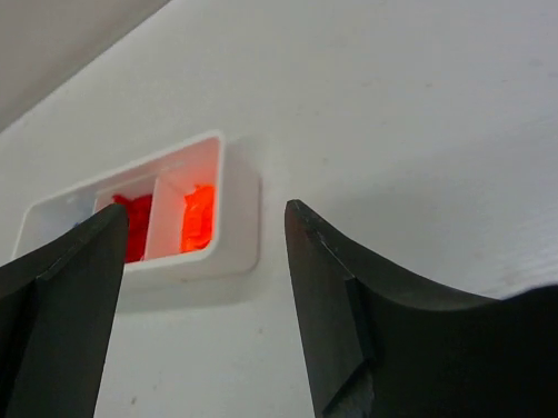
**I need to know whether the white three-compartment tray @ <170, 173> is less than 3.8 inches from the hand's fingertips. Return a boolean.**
false

